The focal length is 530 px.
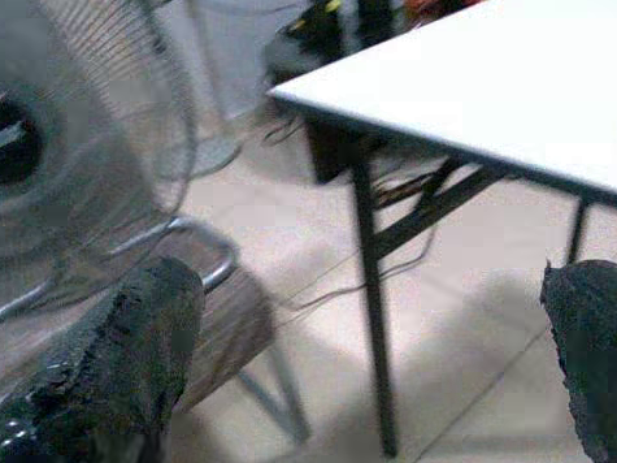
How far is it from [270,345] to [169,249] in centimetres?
21.6

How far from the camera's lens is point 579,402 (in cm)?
8.4

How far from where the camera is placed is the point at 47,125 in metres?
0.596

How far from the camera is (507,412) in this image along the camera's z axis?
0.893m

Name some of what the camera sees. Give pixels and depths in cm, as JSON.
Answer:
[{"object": "metal-framed seat", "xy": [213, 312], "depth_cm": 72.6}]

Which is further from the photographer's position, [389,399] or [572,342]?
[389,399]

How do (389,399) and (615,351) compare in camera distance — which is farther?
(389,399)

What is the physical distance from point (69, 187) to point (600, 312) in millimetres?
642

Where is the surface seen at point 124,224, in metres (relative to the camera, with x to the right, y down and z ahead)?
(-0.256, -0.009, 0.752)

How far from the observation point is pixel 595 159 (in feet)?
1.090

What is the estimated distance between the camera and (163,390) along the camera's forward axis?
0.262 ft

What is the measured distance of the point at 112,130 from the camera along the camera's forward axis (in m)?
0.638

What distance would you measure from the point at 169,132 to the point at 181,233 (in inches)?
8.95

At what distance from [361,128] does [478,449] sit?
63.9cm

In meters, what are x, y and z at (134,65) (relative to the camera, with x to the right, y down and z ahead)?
(-0.201, -0.192, 0.627)

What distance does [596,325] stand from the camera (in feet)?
0.255

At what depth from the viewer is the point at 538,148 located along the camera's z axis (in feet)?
1.180

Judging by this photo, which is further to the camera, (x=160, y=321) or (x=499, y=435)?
(x=499, y=435)
